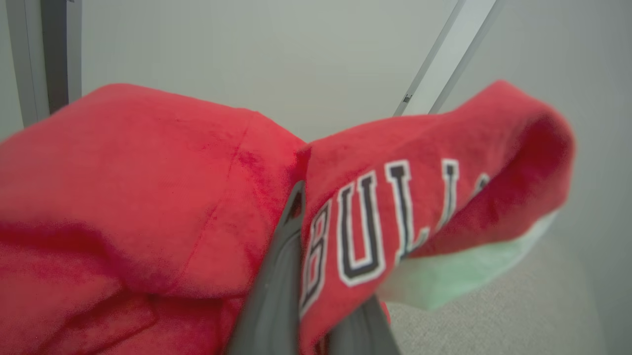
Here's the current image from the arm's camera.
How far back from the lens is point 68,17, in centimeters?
32.7 centimeters or so.

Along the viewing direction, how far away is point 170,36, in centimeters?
Roughly 42.6 centimeters from the viewpoint.

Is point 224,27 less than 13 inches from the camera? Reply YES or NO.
NO

